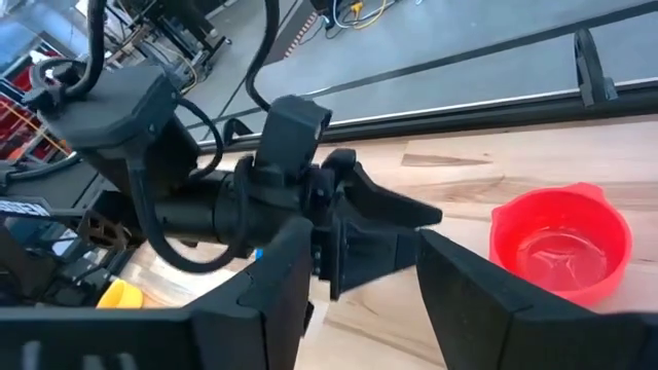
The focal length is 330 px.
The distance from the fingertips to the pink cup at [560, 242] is 9.0 inches.
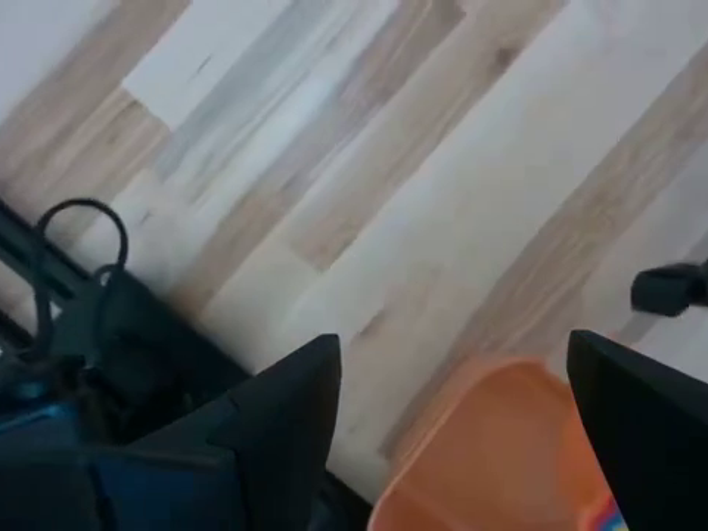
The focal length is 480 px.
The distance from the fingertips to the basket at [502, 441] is 9.8 inches.
